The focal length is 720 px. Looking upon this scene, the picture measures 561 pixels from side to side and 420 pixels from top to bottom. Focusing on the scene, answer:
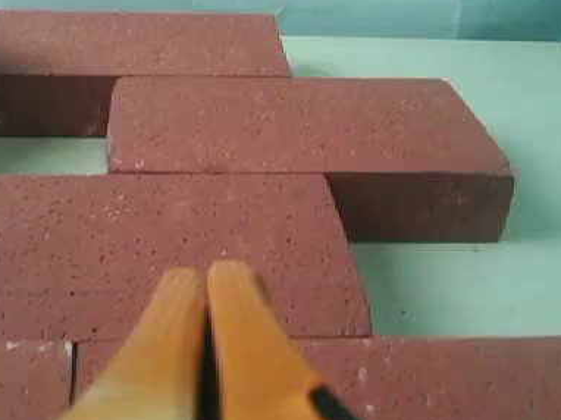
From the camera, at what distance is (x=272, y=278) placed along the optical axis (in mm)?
333

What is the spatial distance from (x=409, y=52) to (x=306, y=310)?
0.402 meters

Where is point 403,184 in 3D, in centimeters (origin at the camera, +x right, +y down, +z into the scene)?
(6.8, -1.5, 41.4)

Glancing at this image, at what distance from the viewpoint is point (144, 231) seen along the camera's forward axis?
0.350m

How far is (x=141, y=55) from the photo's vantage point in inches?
19.99

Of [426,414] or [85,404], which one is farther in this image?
[426,414]

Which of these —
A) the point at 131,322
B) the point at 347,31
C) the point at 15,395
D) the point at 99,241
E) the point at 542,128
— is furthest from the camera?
the point at 347,31

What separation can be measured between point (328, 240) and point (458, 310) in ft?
0.288

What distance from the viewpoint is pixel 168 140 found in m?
0.418

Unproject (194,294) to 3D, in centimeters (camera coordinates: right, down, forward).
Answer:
(-1.2, 1.2, 10.4)

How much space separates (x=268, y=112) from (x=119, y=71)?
0.365 ft

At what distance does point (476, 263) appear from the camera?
430 millimetres

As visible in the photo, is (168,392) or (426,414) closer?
(168,392)

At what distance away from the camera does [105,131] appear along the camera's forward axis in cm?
50.4

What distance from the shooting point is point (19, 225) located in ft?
1.128

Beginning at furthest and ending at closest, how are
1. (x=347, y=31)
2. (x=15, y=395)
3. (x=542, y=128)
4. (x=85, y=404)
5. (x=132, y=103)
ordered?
(x=347, y=31) → (x=542, y=128) → (x=132, y=103) → (x=15, y=395) → (x=85, y=404)

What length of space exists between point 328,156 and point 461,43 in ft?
1.068

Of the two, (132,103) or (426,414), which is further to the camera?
(132,103)

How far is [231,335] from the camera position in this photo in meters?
0.094

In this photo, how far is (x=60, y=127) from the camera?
49.8cm

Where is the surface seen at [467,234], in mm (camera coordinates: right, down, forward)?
(109, 13, 441)

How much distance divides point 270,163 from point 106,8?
0.356m

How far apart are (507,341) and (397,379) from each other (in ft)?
0.169
